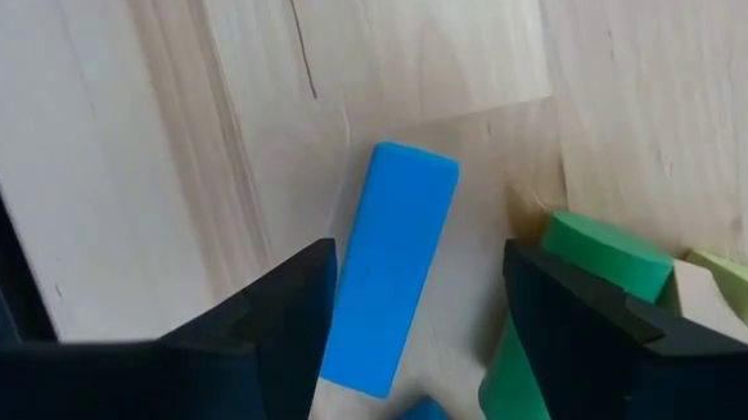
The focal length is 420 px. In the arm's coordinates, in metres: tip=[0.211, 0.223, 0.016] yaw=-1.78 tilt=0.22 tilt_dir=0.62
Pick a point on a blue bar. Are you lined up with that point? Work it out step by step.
Blue bar: at (395, 266)
Where the gripper would land: (429, 249)
Error right in the picture ~ -0.009 m
Error up in the picture ~ -0.005 m
Picture right, in the arm's axes = (cos(yaw), sin(yaw)) = (cos(-1.78), sin(-1.78)) = (-0.208, -0.978)
Picture up, in the arm's axes = (-sin(yaw), cos(yaw)) = (0.978, -0.208)
Move = error right * picture right + error up * picture up = -0.009 * (-0.208, -0.978) + (-0.005) * (0.978, -0.208) = (-0.003, 0.010) m
Target = tip + move = (0.211, 0.223) + (-0.003, 0.010) = (0.208, 0.233) m
Distance to move = sqrt((-0.003)**2 + 0.010**2) = 0.010 m
Lined up (within 0.02 m)? 0.010 < 0.02, so yes
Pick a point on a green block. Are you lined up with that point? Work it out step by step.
Green block: at (605, 260)
Where the gripper would land: (429, 249)
Error right in the picture ~ 0.043 m
Error up in the picture ~ 0.003 m
Picture right, in the arm's axes = (cos(yaw), sin(yaw)) = (cos(-1.78), sin(-1.78)) = (-0.208, -0.978)
Picture up, in the arm's axes = (-sin(yaw), cos(yaw)) = (0.978, -0.208)
Move = error right * picture right + error up * picture up = 0.043 * (-0.208, -0.978) + 0.003 * (0.978, -0.208) = (-0.006, -0.043) m
Target = tip + move = (0.211, 0.223) + (-0.006, -0.043) = (0.205, 0.180) m
Distance to move = sqrt((-0.006)**2 + (-0.043)**2) = 0.043 m
Lined up (within 0.02 m)? 0.043 >= 0.02, so no
